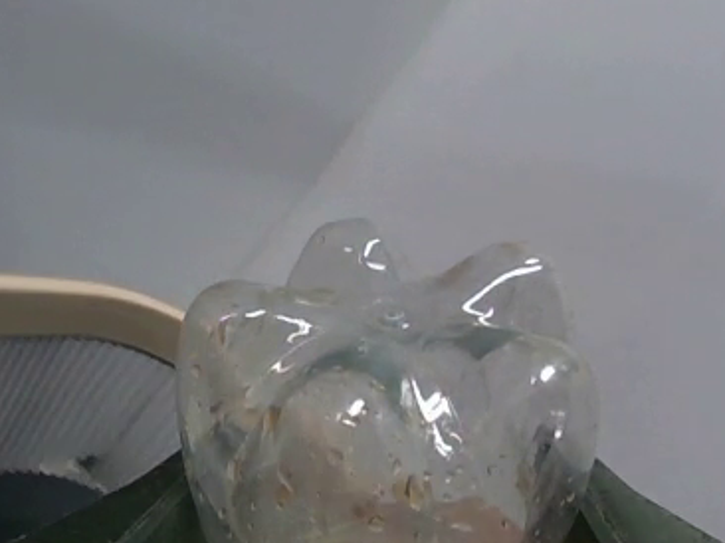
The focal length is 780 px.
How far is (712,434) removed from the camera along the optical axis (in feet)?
1.58

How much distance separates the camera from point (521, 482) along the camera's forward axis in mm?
113

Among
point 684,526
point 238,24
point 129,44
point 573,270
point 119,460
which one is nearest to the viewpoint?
point 684,526

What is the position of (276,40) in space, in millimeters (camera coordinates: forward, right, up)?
(518, -54, 146)

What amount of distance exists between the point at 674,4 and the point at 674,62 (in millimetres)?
37

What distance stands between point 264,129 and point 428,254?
0.487ft

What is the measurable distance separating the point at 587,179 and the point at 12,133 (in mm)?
353

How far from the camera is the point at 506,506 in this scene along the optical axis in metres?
0.11

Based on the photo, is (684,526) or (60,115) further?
(60,115)

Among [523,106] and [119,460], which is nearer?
[119,460]

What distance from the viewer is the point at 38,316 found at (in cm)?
32.3

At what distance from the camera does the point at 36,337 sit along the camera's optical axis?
330 mm

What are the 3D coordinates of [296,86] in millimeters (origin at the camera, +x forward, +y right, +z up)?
(561, -45, 127)

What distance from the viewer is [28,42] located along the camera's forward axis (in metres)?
0.40

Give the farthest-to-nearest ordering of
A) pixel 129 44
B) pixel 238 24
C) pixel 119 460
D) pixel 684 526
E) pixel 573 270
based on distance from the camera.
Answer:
pixel 573 270
pixel 238 24
pixel 129 44
pixel 119 460
pixel 684 526

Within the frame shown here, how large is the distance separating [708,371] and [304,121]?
0.34 meters

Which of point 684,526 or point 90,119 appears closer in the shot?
point 684,526

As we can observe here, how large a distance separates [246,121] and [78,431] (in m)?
0.25

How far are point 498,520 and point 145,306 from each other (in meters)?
0.28

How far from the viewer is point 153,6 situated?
438mm

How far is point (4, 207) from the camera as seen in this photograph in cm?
46.1

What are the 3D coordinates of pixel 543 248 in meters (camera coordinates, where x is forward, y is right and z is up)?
(0.547, 0.128, 0.016)

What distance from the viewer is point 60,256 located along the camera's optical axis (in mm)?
520
